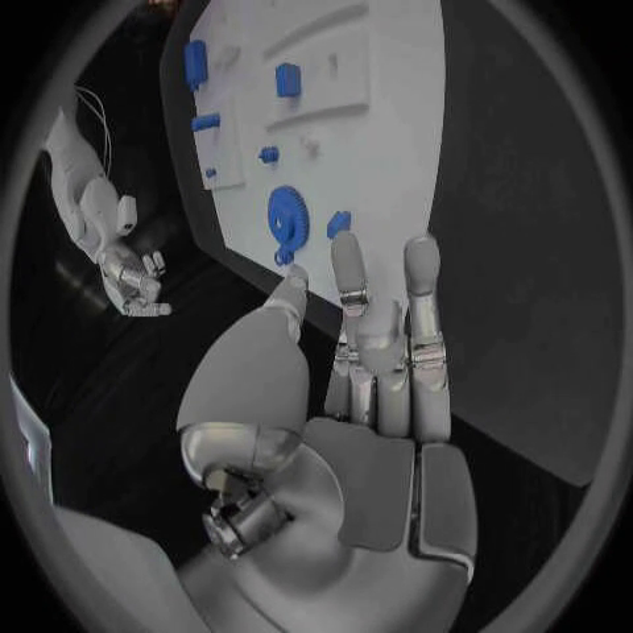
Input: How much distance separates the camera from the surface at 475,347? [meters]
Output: 0.149 meters
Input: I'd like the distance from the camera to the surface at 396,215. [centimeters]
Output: 13.9 centimeters
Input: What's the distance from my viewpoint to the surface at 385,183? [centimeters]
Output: 12.9 centimeters
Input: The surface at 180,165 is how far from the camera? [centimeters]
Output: 37.7 centimeters
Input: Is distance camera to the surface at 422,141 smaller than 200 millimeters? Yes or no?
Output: Yes
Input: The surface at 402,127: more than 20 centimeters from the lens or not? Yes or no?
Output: No
